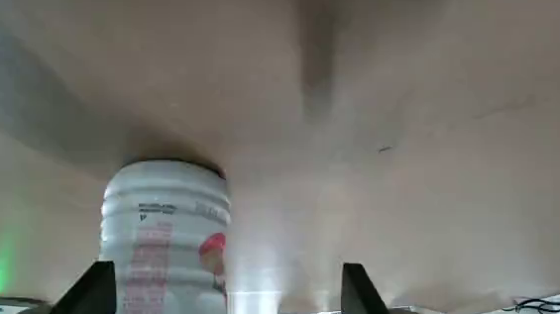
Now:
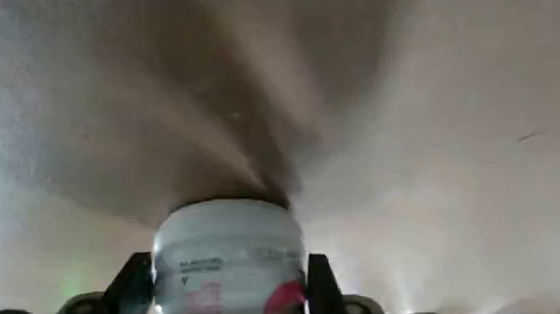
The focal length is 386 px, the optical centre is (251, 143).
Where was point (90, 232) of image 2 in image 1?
[51, 176]
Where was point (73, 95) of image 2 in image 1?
[66, 67]
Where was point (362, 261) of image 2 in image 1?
[278, 233]
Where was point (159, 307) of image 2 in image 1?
[105, 238]
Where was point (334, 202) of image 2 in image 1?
[255, 178]
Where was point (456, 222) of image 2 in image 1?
[351, 208]
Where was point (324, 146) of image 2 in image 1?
[248, 132]
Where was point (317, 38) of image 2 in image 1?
[245, 58]
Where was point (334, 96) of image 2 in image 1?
[256, 98]
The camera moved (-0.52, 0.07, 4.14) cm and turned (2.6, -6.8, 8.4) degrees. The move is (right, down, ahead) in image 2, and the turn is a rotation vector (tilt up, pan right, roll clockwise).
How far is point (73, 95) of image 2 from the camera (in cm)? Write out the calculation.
Match in image 1: (66, 67)
Lens distortion: small
With the camera's turn undone = (66, 67) rotated by (-2.6, 6.8, -8.4) degrees = (113, 111)
Shift in x = 113 − 73 = 40 px
Pixels from centre = 113 − 251 = -138 px
Depth = (focal length × move right − pixels from centre × move ahead) / shift = (386 × (-0.52) − (-138) × 4.14) / 40 = (-200.72 − (-571.32)) / 40 = 370.6 / 40 = 9.3 cm
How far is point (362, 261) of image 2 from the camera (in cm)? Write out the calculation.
Match in image 1: (278, 233)
Lens distortion: small
With the camera's turn undone = (278, 233) rotated by (-2.6, 6.8, -8.4) degrees = (340, 245)
Shift in x = 340 − 362 = -22 px
Pixels from centre = 340 − 251 = 89 px
Depth = (focal length × move right − pixels from centre × move ahead) / shift = (386 × (-0.52) − 89 × 4.14) / (-22) = (-200.72 − 368.46) / (-22) = -569.18 / (-22) = 25.9 cm
